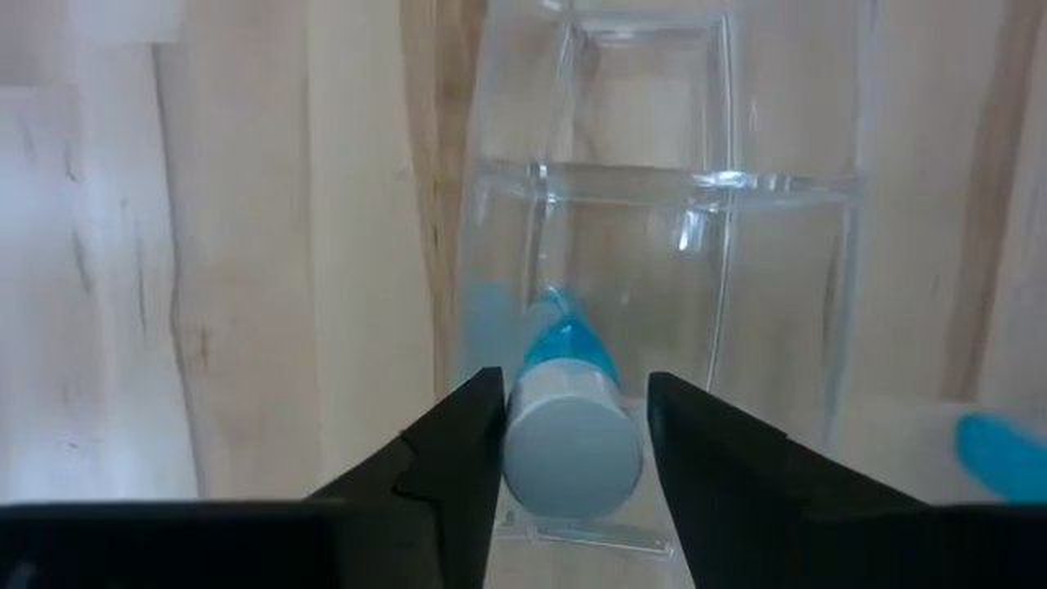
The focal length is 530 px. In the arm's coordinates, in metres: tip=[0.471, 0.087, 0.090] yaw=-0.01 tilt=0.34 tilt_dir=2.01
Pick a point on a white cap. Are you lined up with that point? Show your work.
White cap: pixel (563, 416)
Spot straight below the gripper: (577, 392)
Offset right in the picture ≈ 0.000 m
Offset up in the picture ≈ 0.003 m
Picture right, in the arm's axes = (cos(yaw), sin(yaw)) = (cos(-0.01), sin(-0.01)) = (1.000, -0.010)
Picture up, in the arm's axes = (-sin(yaw), cos(yaw)) = (0.010, 1.000)
Move = offset right · picture right + offset up · picture up = 0.000 · (1.000, -0.010) + 0.003 · (0.010, 1.000) = (0.000, 0.003) m
Goal = tip + move = (0.471, 0.087) + (0.000, 0.003) = (0.471, 0.090) m
Distance to move = √(0.000² + 0.003²) = 0.003 m
Lined up (within 0.02 m)? 0.003 < 0.02, so yes
